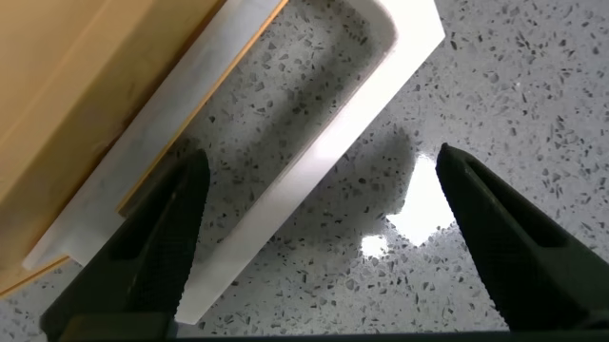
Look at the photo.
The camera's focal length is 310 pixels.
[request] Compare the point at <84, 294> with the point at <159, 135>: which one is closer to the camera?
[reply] the point at <84, 294>
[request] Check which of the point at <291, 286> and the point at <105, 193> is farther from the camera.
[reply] the point at <291, 286>
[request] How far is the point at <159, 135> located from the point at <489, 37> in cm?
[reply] about 14.7 centimeters
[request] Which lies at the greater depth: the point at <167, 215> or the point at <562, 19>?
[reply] the point at <562, 19>
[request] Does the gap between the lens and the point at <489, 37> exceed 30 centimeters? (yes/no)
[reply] no
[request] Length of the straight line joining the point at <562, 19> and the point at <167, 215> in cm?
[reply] about 18.4 centimeters
